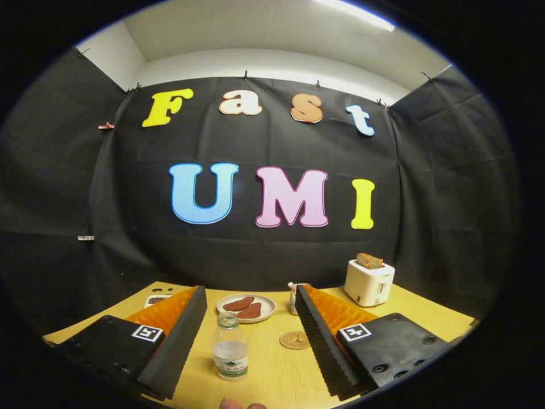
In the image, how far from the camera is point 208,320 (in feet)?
1.404

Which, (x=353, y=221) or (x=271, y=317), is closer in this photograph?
(x=271, y=317)

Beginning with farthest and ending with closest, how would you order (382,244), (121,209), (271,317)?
(382,244)
(121,209)
(271,317)

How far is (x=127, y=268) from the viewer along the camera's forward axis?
26.73 inches

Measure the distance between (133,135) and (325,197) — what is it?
1.101 meters

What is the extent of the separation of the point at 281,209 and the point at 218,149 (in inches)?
17.33

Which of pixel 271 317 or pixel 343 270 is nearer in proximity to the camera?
pixel 271 317

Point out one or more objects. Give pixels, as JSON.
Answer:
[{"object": "wooden worktop", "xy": [279, 378]}]

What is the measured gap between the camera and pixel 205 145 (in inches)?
32.05

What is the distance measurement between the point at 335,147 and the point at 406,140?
65.2cm

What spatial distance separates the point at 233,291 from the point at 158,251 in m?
0.412

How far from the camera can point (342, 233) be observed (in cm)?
88.0

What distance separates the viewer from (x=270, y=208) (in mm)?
828

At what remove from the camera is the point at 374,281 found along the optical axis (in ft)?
1.651

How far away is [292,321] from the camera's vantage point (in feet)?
1.465

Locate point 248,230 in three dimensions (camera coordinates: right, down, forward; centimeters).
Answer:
(-10.2, 12.9, 80.0)

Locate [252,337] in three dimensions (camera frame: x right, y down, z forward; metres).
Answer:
(-0.043, 0.396, 0.363)

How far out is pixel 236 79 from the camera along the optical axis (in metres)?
0.906
